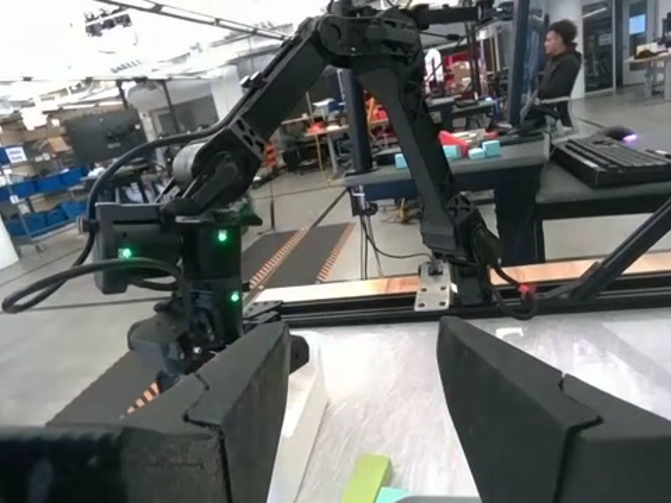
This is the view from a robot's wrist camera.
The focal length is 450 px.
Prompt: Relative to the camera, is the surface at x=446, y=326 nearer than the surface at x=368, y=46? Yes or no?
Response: Yes.

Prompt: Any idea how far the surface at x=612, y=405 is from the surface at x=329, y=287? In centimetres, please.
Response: 79.8

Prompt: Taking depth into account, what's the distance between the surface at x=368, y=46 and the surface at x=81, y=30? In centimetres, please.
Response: 563.0

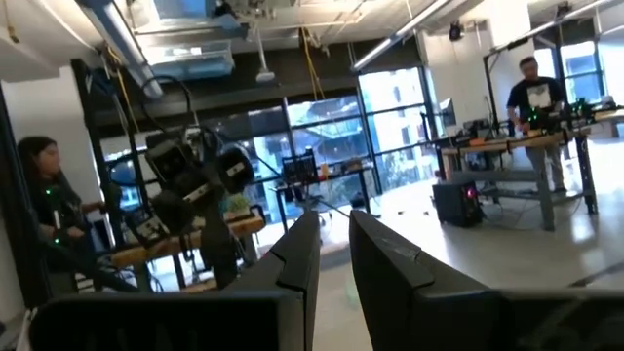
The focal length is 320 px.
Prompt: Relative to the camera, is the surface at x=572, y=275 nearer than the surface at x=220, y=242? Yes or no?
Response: No.

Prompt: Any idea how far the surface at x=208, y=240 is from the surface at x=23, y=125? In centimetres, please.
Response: 369.0

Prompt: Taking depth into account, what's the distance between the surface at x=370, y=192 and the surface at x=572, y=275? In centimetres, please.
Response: 299.3

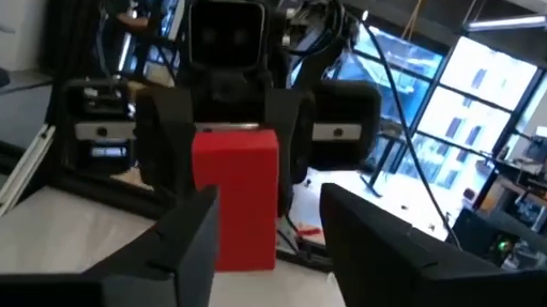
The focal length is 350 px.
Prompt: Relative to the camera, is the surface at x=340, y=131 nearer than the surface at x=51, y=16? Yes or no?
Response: Yes.

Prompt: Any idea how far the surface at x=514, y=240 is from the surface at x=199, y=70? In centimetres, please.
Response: 354.9

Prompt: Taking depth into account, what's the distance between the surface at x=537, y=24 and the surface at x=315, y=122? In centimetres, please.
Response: 462.7

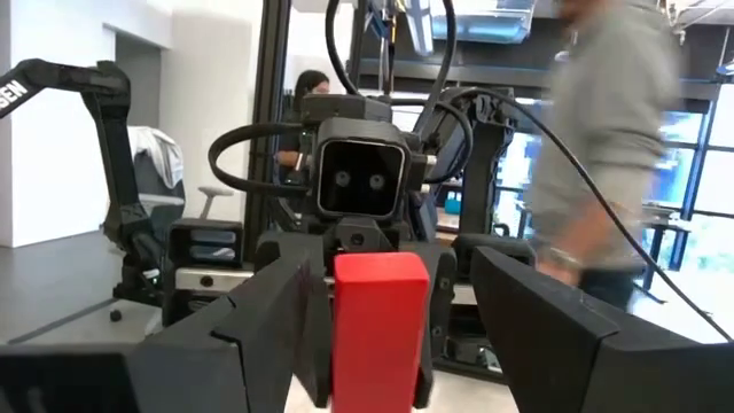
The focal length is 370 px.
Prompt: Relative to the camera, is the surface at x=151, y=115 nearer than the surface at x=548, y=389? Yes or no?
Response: No.

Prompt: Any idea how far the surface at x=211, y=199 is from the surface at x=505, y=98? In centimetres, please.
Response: 247.5

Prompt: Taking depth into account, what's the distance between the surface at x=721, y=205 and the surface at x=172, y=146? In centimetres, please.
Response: 493.5

